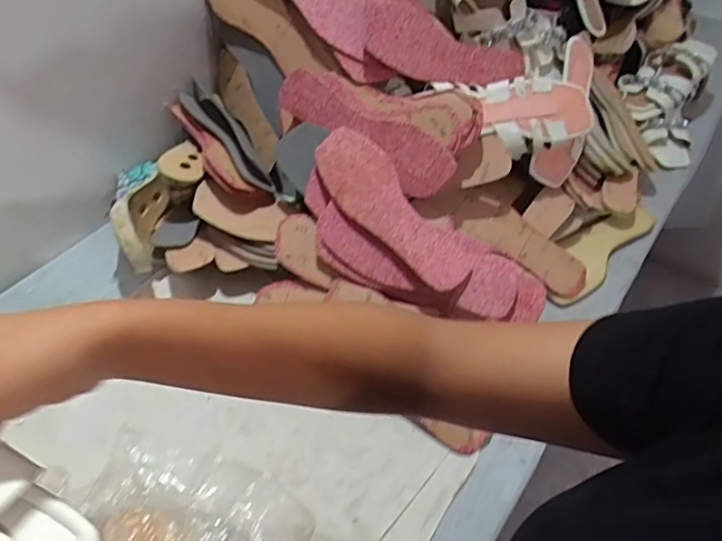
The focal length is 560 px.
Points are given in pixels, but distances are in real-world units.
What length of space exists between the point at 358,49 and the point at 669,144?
0.622 metres

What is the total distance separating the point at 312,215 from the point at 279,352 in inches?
15.94

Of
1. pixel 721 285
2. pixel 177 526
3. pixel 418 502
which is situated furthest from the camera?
pixel 721 285

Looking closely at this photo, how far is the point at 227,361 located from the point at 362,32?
0.557 metres

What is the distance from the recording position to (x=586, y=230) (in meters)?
0.835

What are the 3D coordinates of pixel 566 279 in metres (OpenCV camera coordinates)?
(0.284, 0.013, 0.768)

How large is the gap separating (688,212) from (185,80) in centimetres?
147.4

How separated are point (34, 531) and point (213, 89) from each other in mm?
757

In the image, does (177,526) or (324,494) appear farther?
(324,494)

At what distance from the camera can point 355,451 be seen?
24.22 inches

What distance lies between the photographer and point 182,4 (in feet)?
2.634

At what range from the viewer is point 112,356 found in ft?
0.913

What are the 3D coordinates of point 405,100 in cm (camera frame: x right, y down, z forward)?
(5.8, -22.0, 72.0)

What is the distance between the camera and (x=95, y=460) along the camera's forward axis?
630 mm

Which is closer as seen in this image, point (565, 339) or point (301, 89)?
point (565, 339)

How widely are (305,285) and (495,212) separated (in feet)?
0.926

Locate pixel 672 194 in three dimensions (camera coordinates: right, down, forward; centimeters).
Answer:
(53.3, -13.1, 95.1)

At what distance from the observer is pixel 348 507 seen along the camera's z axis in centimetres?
58.1

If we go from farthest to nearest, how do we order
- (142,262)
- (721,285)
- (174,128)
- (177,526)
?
(721,285), (174,128), (142,262), (177,526)

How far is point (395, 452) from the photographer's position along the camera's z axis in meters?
0.609

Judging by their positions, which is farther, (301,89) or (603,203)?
(603,203)

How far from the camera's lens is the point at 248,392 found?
1.087ft

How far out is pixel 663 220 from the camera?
0.912 metres
